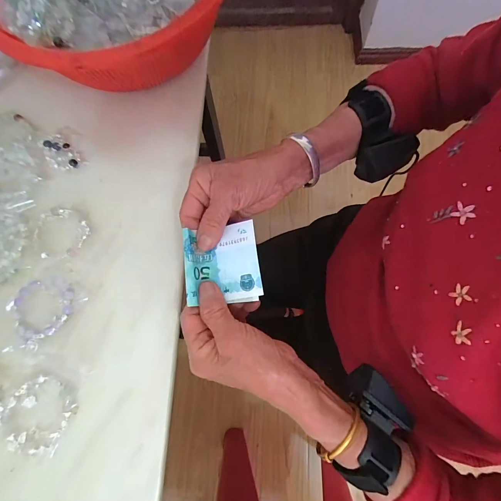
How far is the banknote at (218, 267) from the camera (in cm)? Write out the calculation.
Edge pixels: (229, 224), (240, 303)
Actual size ≈ 7.2 cm
Size in pixels = √((240 − 229)² + (303 − 224)²) = 80 px
Focal length ≈ 290 px
Distance = focal length × actual size / size in pixels = 290 × 7.2 / 80 = 26.1 cm
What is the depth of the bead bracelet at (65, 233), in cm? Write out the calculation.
Edge pixels: (34, 233), (90, 233)
Actual size ≈ 6.1 cm
Size in pixels = 90 − 34 = 56 px
Distance = focal length × actual size / size in pixels = 290 × 6.1 / 56 = 31.6 cm
